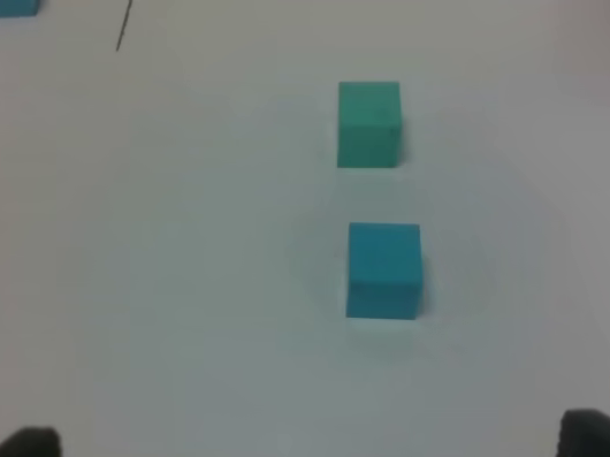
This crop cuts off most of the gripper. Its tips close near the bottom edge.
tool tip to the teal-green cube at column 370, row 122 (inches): 13.9
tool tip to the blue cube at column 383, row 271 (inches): 10.4
